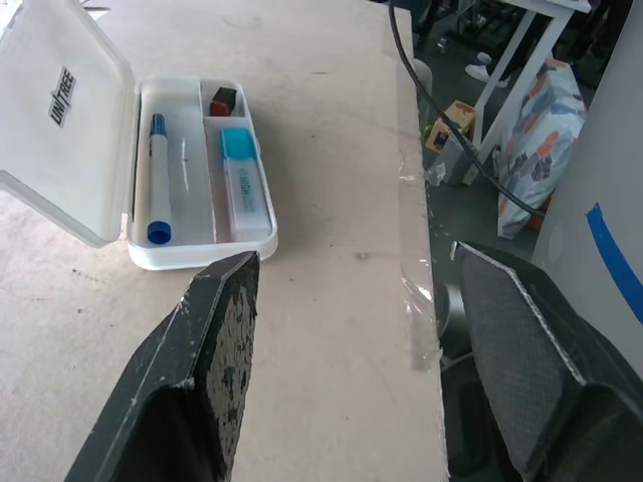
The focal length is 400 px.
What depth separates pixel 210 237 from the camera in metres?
0.234

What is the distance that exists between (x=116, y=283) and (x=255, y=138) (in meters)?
0.138

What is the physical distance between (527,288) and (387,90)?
38.0 cm

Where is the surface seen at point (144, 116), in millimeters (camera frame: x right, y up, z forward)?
(-134, 94, 296)

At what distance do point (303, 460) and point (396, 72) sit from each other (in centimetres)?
40.7

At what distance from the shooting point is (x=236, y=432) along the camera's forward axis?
0.076 m

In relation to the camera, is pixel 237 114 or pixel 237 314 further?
pixel 237 114

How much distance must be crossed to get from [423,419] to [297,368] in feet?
0.210

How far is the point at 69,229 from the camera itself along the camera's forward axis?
18.9cm

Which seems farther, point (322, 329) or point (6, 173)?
point (322, 329)

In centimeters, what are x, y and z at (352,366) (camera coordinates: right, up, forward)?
(1.5, -6.2, 19.8)

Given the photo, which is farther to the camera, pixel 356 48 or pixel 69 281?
pixel 356 48

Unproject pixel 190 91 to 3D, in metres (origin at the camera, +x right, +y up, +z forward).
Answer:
(-0.110, 0.125, 0.329)

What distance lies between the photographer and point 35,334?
0.179m

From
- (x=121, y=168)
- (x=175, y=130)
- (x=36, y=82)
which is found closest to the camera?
(x=36, y=82)

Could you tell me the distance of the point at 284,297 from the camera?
219mm

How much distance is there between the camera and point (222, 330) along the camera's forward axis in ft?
0.228

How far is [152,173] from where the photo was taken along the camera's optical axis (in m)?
0.258

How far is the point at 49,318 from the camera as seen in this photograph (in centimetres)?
18.6

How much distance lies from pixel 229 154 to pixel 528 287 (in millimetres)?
238

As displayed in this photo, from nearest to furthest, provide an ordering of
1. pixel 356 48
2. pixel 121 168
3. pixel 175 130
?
pixel 121 168
pixel 175 130
pixel 356 48

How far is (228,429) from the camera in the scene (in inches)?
2.80

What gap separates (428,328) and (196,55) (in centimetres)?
33.8
